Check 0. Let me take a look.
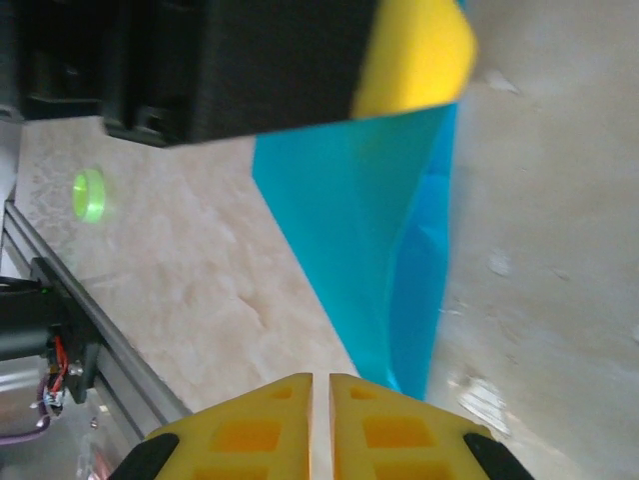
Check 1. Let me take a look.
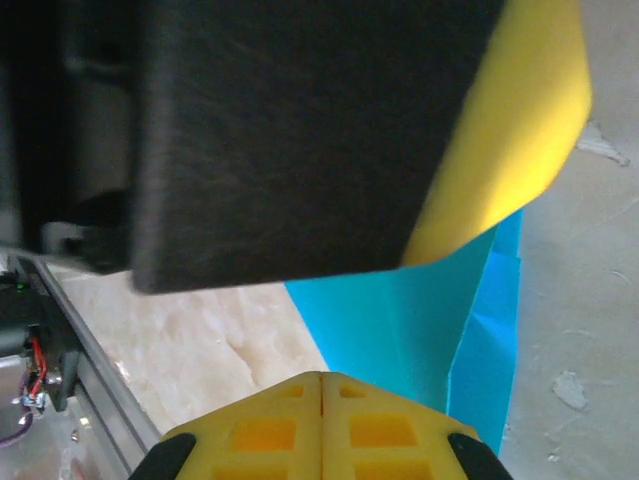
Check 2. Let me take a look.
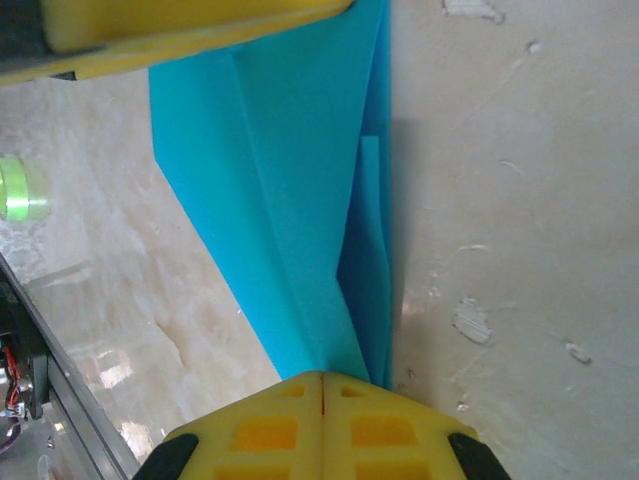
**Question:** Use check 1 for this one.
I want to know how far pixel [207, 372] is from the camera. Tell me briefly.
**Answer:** Roughly 18.4 centimeters from the viewpoint.

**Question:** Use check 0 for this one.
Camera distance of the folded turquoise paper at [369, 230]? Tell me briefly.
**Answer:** 14.5 centimeters, roughly.

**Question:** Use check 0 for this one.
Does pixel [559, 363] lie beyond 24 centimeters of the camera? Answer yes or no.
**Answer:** No

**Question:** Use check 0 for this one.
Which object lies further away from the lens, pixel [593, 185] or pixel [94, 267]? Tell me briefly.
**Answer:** Looks like pixel [94, 267].

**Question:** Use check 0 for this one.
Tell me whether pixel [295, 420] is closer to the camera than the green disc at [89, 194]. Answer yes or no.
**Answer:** Yes

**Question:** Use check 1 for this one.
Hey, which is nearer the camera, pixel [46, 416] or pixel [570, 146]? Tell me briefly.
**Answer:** Pixel [570, 146], it seems.

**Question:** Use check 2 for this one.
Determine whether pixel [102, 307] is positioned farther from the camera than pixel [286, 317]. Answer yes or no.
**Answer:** Yes

